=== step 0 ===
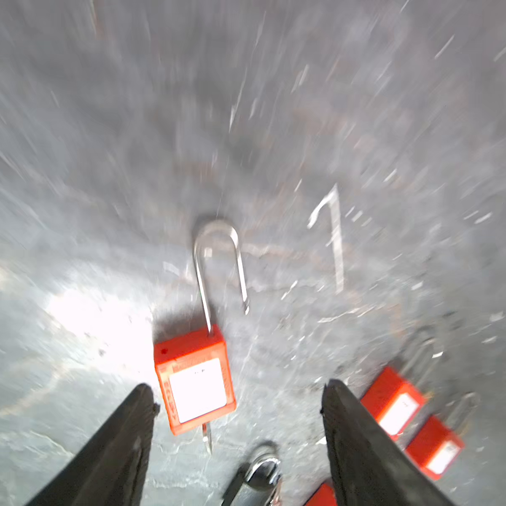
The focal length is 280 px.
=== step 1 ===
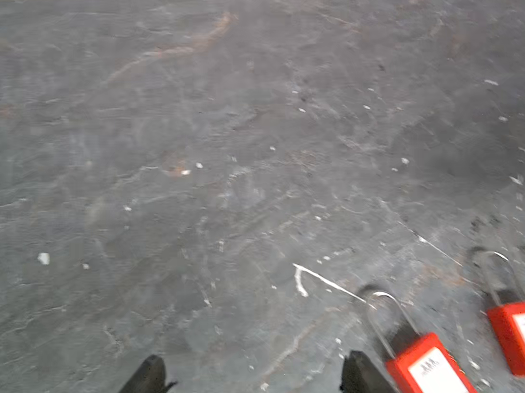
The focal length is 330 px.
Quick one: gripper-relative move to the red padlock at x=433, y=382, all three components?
12.3 centimeters to the right, 11.8 centimeters down, 7.9 centimeters forward

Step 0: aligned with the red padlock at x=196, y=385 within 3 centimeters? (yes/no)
no

